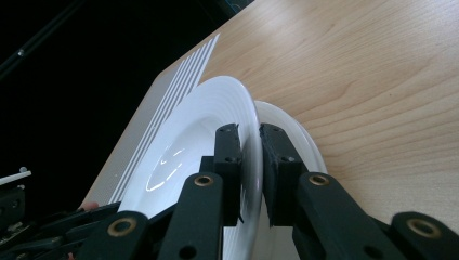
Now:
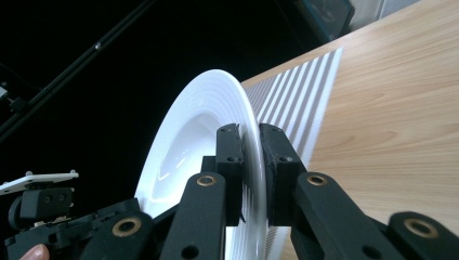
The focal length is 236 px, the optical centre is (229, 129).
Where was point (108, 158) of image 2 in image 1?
[48, 163]
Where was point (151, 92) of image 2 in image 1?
[86, 95]
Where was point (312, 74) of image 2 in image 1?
[200, 55]
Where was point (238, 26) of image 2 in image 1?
[168, 26]
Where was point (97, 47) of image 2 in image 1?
[21, 53]
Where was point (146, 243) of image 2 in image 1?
on the gripper
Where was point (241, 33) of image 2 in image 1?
[172, 32]
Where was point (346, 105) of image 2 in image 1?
[211, 72]
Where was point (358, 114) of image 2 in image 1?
[214, 75]
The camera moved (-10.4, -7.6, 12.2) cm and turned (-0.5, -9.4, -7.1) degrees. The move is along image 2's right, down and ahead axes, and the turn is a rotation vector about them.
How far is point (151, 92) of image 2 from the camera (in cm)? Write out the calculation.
Same point in image 1: (86, 95)
Lens distortion: small
Corrected for the turn = (86, 95) rotated by (0.5, 9.4, 7.1) degrees = (139, 82)
Parallax in x = 139 - 151 = -12 px
Pixels from centre = 139 - 229 = -90 px
Depth = (focal length * move right - pixels from centre * move ahead) / parallax = (236 * (-10.4) - (-90) * 12.2) / (-12) = (-2454.4 - (-1098)) / (-12) = -1356.4 / (-12) = 113.0 cm
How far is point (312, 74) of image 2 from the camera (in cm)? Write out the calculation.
Same point in image 1: (200, 55)
Lens distortion: small
Corrected for the turn = (200, 55) rotated by (0.5, 9.4, 7.1) degrees = (248, 52)
Parallax in x = 248 - 312 = -64 px
Pixels from centre = 248 - 229 = 19 px
Depth = (focal length * move right - pixels from centre * move ahead) / parallax = (236 * (-10.4) - 19 * 12.2) / (-64) = (-2454.4 - 231.8) / (-64) = -2686.2 / (-64) = 42.0 cm
